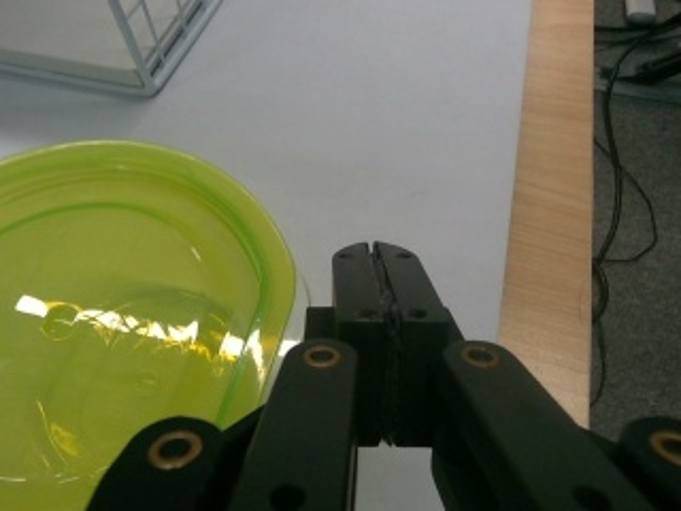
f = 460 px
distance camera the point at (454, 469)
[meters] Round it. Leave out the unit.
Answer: 0.07
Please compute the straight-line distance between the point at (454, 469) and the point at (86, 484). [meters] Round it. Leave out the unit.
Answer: 0.11
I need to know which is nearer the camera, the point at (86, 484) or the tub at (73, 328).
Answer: point at (86, 484)
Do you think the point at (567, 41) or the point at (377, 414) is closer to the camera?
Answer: point at (377, 414)
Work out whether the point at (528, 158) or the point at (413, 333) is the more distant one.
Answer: point at (528, 158)
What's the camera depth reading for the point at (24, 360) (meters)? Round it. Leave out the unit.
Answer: 0.15
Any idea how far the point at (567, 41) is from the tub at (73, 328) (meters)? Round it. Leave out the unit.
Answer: 0.30
